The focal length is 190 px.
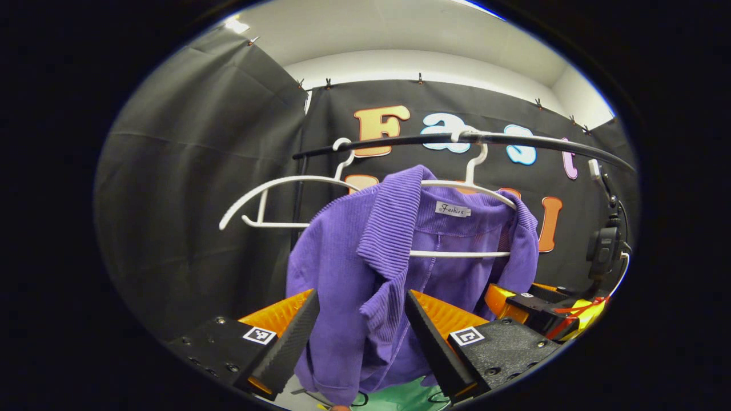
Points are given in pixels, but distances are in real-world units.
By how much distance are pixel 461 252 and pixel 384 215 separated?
0.144 m

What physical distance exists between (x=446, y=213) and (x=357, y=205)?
0.115 meters

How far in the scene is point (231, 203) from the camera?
0.538 m

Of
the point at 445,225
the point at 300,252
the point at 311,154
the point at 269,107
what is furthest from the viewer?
the point at 269,107

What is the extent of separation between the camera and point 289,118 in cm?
82.5

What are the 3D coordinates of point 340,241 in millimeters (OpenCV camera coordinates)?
(-24, 36, 177)

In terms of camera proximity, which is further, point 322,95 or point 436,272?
point 322,95

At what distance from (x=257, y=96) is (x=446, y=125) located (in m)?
0.886

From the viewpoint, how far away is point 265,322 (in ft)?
0.258

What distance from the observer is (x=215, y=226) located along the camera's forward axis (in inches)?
18.34

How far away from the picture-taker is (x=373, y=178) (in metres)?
0.828

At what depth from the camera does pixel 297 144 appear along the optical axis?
37.63 inches

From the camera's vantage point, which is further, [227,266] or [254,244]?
[254,244]

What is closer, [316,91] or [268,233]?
[268,233]

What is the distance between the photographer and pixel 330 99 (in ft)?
3.043

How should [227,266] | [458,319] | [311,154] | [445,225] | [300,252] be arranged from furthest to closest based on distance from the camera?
1. [227,266]
2. [311,154]
3. [445,225]
4. [300,252]
5. [458,319]

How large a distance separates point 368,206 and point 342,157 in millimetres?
788

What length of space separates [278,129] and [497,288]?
3.295 feet

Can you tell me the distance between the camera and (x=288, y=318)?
0.091 m

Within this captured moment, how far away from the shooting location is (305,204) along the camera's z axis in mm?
944

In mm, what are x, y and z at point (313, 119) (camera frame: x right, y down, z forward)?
(-312, -618, 953)

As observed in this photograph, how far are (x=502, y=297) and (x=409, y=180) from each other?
172 mm

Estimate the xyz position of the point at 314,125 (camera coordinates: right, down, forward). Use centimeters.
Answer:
(-29.4, -56.1, 94.8)
